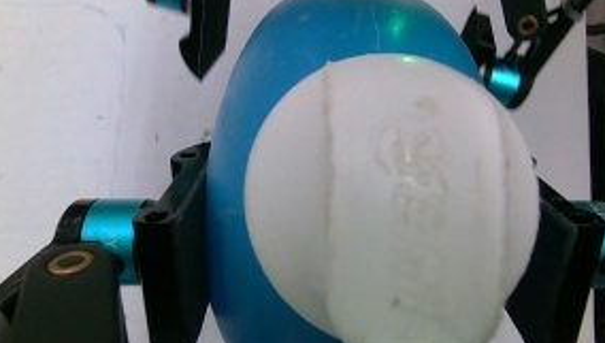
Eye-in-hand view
Between the spot at (3, 79) and the spot at (118, 316), the lens is nearest to the spot at (118, 316).
In camera coordinates, the spot at (571, 286) has a depth of 80 millimetres.
From the camera's viewpoint, the closer of the spot at (222, 282) and the spot at (567, 41) is the spot at (222, 282).
The spot at (3, 79) and the spot at (69, 5) are 65 millimetres apart.
The distance of the spot at (571, 286) from the spot at (222, 282) is about 62 millimetres.
The spot at (111, 158) lies at a distance from the spot at (118, 316) of about 253 millimetres.
The spot at (111, 158) sits 294 millimetres from the camera.
